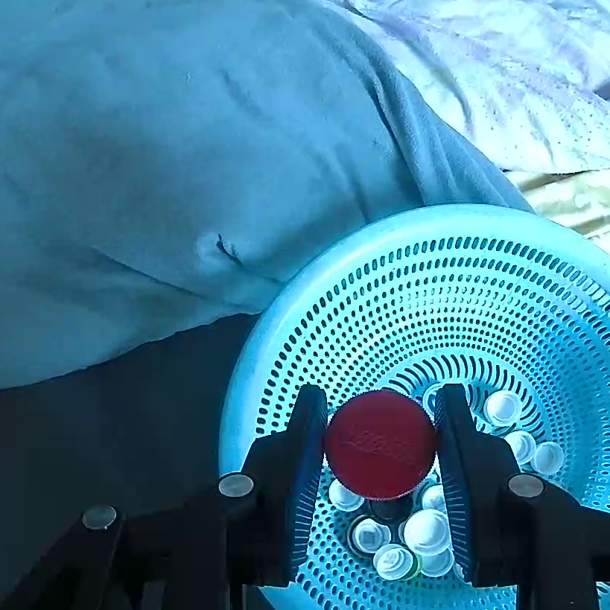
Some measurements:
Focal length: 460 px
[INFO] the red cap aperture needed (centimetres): 2.7
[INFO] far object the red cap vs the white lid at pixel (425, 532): white lid
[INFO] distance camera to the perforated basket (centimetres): 42.4
